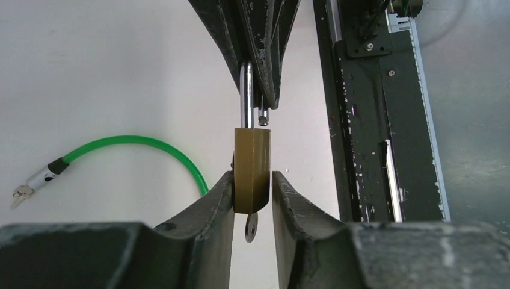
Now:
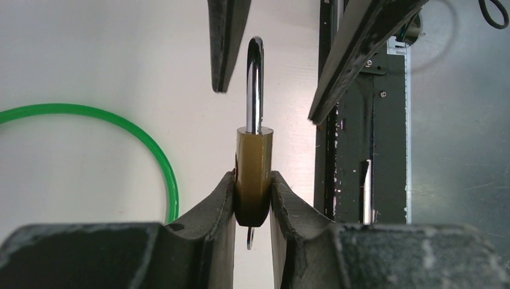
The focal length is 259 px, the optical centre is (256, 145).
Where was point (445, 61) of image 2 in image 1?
[458, 25]
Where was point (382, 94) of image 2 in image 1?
[390, 73]
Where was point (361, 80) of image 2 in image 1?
[365, 65]
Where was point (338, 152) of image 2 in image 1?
[354, 137]
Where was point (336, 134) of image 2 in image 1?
[349, 121]
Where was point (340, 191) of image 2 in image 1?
[361, 174]
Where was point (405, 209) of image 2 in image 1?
[436, 183]
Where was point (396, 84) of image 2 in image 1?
[404, 60]
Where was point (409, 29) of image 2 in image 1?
[410, 1]
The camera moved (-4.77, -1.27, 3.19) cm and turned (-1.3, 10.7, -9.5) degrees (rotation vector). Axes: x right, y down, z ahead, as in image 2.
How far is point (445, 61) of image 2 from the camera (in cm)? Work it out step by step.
In image 1: (458, 25)
Lens distortion: small
Corrected for the turn = (458, 25) rotated by (1.3, -10.7, 9.5) degrees = (406, 60)
Parallax in x = 406 − 445 = -39 px
Pixels from centre = 406 − 256 = 150 px
Depth = (focal length × move right − pixels from centre × move ahead) / parallax = (259 × (-4.77) − 150 × 3.19) / (-39) = (-1235.43 − 478.5) / (-39) = -1713.93 / (-39) = 43.9 cm
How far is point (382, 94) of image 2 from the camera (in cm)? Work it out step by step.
In image 1: (390, 73)
Lens distortion: small
Corrected for the turn = (390, 73) rotated by (1.3, -10.7, 9.5) degrees = (344, 90)
Parallax in x = 344 − 382 = -38 px
Pixels from centre = 344 − 256 = 88 px
Depth = (focal length × move right − pixels from centre × move ahead) / parallax = (259 × (-4.77) − 88 × 3.19) / (-38) = (-1235.43 − 280.72) / (-38) = -1516.15 / (-38) = 39.9 cm
